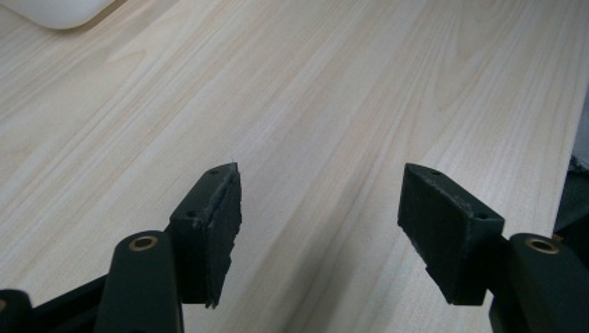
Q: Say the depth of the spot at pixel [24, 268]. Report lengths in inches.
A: ~5.1 inches
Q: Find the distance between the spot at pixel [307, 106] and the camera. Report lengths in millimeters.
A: ~166 millimeters
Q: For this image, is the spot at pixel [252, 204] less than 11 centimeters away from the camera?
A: no
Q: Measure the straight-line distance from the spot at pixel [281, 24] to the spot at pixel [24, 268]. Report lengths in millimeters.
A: ~184 millimeters
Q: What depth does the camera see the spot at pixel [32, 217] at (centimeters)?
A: ~13.9 centimeters
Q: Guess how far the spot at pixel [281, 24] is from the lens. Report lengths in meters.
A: ~0.192 meters
